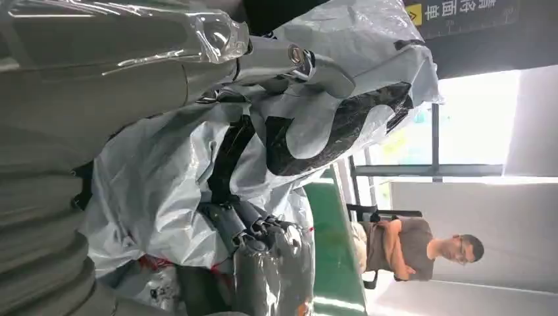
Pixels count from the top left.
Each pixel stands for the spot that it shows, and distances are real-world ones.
(1) How far does the spot at column 412, row 274 sit from the spot at column 255, row 12?
Solution: 1.85 m
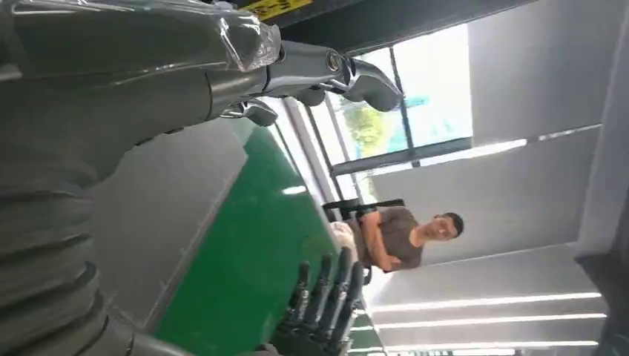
(2) How far does the spot at column 375, row 236 sit from the spot at column 403, row 82?
Solution: 1.51 m
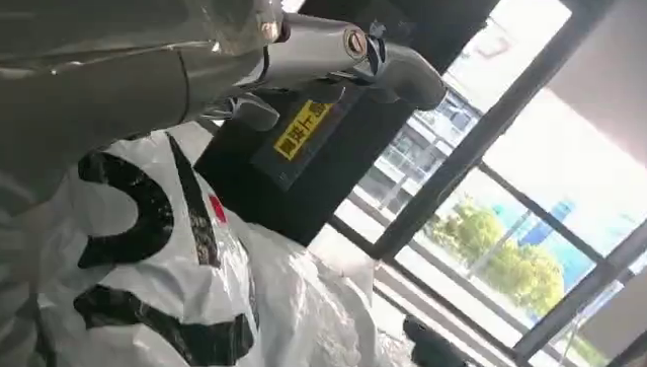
(3) How far does the spot at column 435, row 33 sit from the spot at column 301, row 189?
Solution: 0.20 m
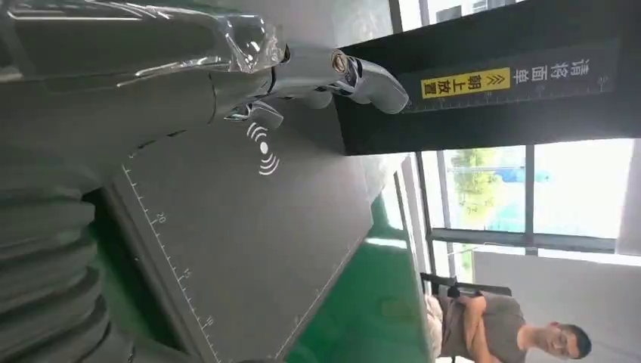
(4) How far does the spot at column 97, row 200 sit from the spot at column 491, row 335?
Solution: 1.90 m
